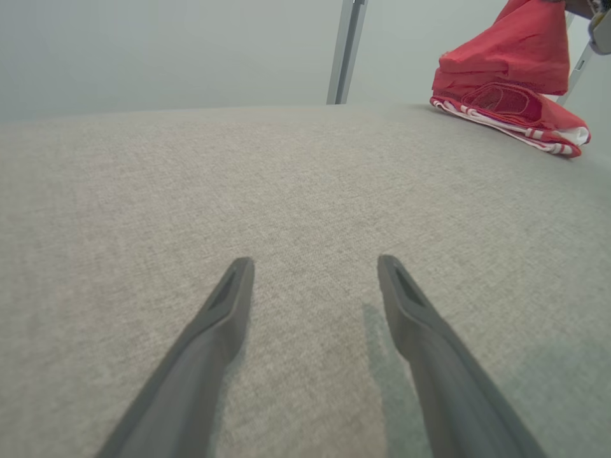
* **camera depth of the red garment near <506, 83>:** 360 mm.
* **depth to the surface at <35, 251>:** 117 mm.
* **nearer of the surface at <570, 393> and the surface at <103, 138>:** The surface at <570, 393>.
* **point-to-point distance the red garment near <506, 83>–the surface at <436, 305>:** 366 mm.
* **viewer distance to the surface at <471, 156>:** 260 mm.
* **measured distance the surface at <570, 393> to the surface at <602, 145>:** 1374 mm.
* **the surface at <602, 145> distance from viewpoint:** 1026 mm.
